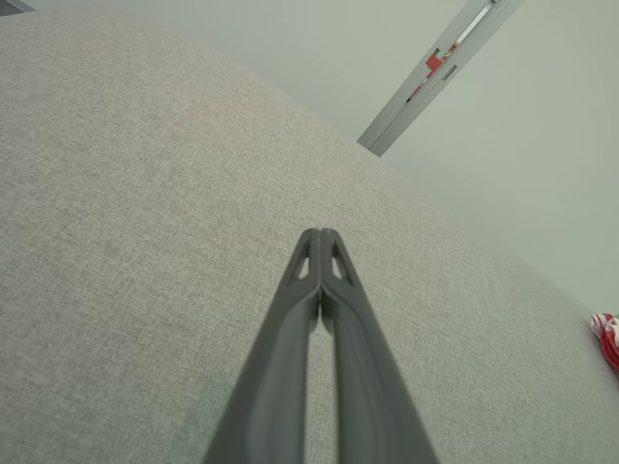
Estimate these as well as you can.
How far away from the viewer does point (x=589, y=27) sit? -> Roughly 53.3 centimeters.
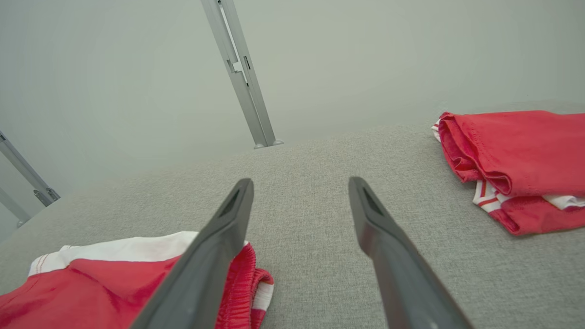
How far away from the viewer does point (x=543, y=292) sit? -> Roughly 15.0 centimeters.
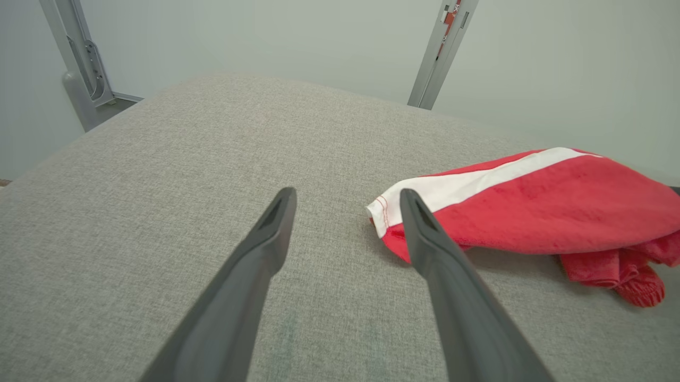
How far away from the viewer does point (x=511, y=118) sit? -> Roughly 71.3 centimeters.
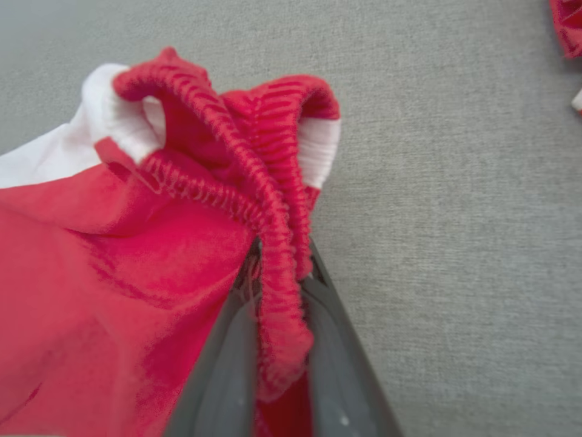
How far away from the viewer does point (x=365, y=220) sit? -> Roughly 14.2 centimeters.
